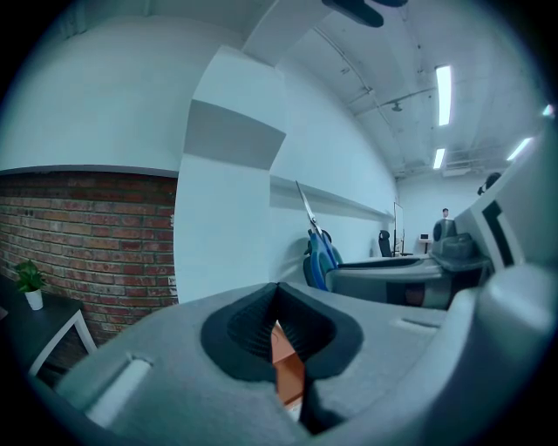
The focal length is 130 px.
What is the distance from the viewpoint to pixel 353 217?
62.42 inches

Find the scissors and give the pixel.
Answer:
(316, 252)

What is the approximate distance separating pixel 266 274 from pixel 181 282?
38.2 cm

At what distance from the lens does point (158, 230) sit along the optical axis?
0.513m

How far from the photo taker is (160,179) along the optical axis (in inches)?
20.15

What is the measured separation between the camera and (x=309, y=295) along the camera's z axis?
0.280 ft

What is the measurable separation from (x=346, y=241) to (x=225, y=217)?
1.408 meters

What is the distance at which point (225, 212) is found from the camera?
20.88 inches

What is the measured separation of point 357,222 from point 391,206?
1.926 metres

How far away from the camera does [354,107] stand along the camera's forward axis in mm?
1533

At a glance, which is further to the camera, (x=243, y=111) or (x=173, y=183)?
(x=173, y=183)

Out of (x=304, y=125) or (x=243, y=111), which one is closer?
(x=243, y=111)

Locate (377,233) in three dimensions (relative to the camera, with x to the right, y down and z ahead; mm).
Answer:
(1980, 258, 2255)

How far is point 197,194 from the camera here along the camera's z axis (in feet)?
1.538

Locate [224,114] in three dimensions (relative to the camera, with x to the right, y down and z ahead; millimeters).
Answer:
(-200, -396, 388)

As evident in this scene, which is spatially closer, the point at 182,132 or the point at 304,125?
the point at 182,132

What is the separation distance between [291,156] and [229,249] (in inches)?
26.46

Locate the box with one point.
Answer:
(287, 372)

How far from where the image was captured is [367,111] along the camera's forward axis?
1.555m
